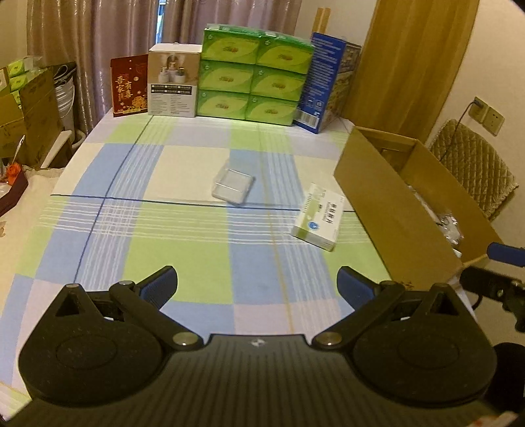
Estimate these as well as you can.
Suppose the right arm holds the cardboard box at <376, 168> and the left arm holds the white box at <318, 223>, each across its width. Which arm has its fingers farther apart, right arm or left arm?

right arm

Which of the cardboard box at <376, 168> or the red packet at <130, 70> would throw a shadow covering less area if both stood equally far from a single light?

the red packet

